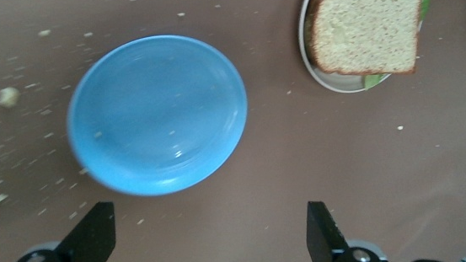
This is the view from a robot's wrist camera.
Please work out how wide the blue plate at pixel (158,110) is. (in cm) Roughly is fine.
20 centimeters.
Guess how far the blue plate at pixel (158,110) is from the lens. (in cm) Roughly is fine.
38 centimeters.
